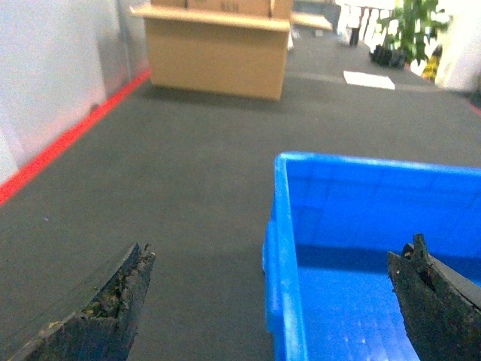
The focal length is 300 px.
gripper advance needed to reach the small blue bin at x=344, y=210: 28.1 centimetres
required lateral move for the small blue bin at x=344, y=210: right
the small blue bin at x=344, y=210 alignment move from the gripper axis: right: 13.2 centimetres, down: 18.0 centimetres
